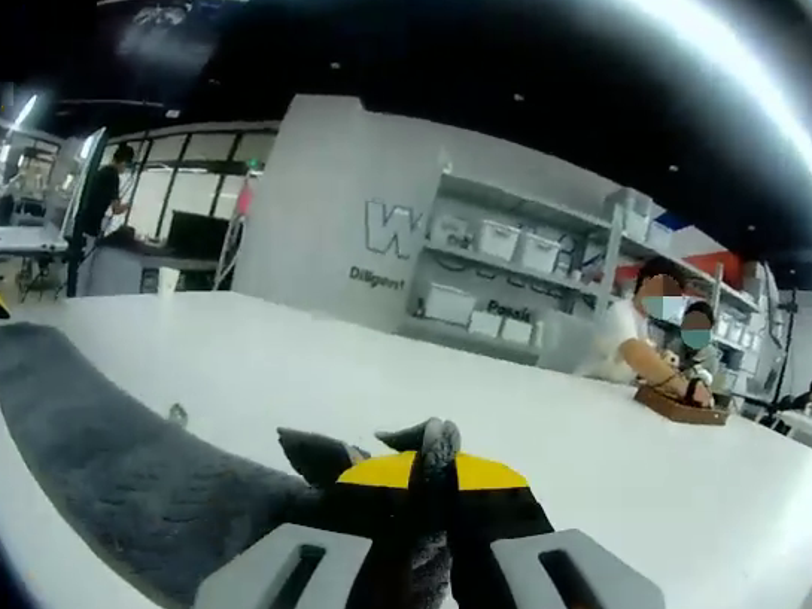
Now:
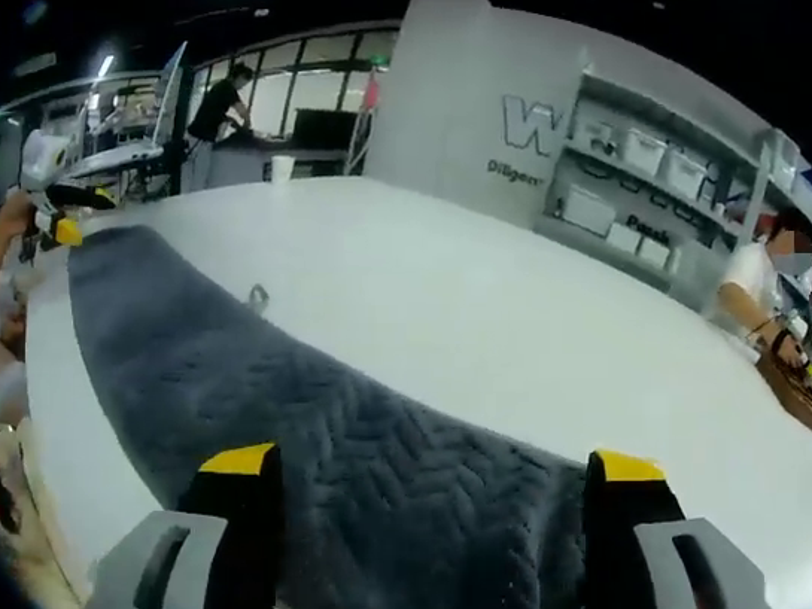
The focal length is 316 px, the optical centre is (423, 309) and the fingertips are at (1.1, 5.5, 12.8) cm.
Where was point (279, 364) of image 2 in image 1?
[219, 471]
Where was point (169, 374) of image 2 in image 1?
[123, 484]
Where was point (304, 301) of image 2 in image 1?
[219, 416]
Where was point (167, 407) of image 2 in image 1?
[130, 513]
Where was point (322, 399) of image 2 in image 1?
[265, 496]
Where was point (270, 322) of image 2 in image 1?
[197, 436]
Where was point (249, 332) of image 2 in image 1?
[181, 446]
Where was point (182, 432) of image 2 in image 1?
[154, 535]
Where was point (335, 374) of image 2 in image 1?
[269, 476]
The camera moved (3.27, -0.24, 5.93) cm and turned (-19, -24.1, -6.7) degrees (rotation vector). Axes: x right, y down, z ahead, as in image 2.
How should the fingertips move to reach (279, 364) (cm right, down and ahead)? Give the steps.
In image 1: (219, 471)
Lens distortion: too large to triangulate
Estimated depth ≈ 22.7 cm
Right of the camera ≈ -11.3 cm
Down from the camera ≈ 4.3 cm
Offset = (right, down, depth) - fingertips = (-11.3, 4.3, 22.7) - (1.1, 5.5, 12.8) = (-12.4, -1.2, 9.9) cm
Would closing now pinch that exact spot? no
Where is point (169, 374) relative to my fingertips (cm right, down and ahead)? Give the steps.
In image 1: (123, 484)
Lens distortion: too large to triangulate
Estimated depth ≈ 17.8 cm
Right of the camera ≈ -19.2 cm
Down from the camera ≈ 4.9 cm
Offset = (right, down, depth) - fingertips = (-19.2, 4.9, 17.8) - (1.1, 5.5, 12.8) = (-20.3, -0.6, 5.0) cm
Would closing now pinch that exact spot? no
